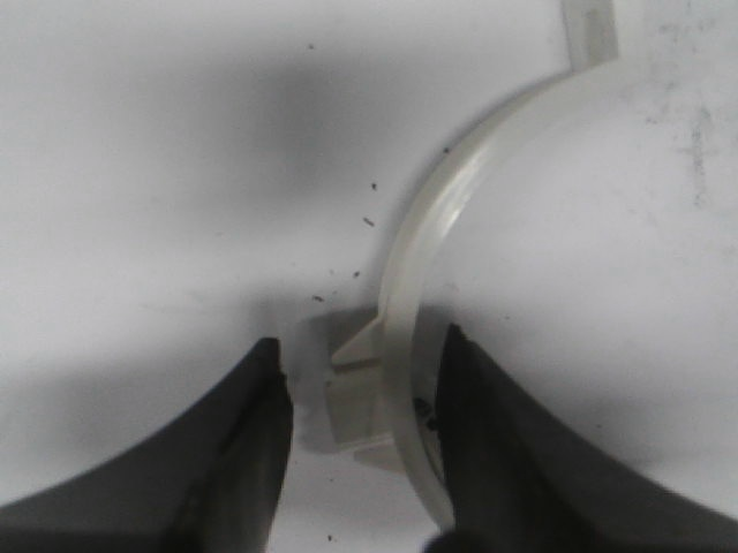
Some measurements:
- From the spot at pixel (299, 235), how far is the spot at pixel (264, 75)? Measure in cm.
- 3.5 centimeters
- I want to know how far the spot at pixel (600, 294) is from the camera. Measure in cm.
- 13.1 centimeters
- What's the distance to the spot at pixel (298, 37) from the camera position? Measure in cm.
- 11.8 centimeters
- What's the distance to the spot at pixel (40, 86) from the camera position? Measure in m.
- 0.117 meters
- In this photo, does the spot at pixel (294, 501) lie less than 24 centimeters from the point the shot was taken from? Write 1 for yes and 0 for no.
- 1
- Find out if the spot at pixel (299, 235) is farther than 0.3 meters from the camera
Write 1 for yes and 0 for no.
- 0
